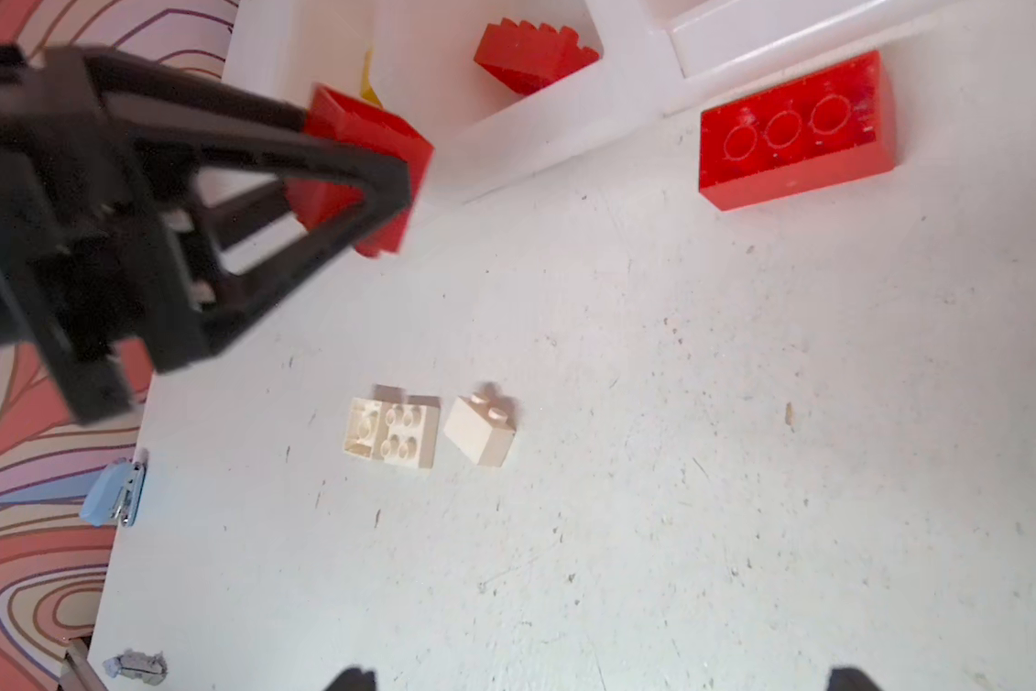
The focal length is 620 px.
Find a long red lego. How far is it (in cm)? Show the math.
Position in the image: (806, 134)
Edges: (700, 156), (893, 108)
Apparent size = √((893 - 700)² + (156 - 108)²) = 199 px
Real size ≈ 6.6 cm
Distance from the camera = focal length · real size / apparent size = 620 · 6.6 / 199 = 20.6 cm
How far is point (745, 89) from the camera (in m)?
0.23
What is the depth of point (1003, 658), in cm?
16.7
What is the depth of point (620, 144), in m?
0.29
